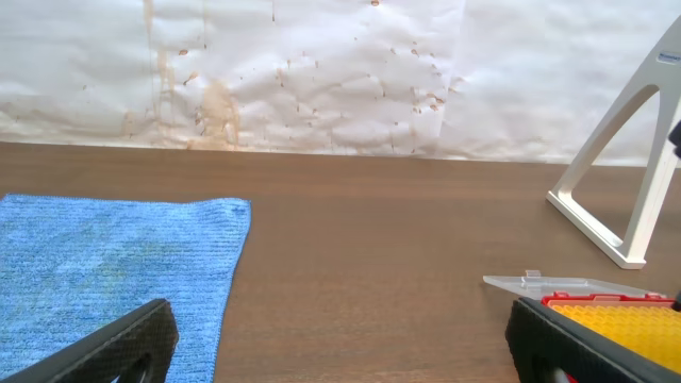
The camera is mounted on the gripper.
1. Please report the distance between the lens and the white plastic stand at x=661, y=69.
36.6 cm, roughly.
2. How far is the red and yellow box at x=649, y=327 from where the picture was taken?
That's 25.5 cm.
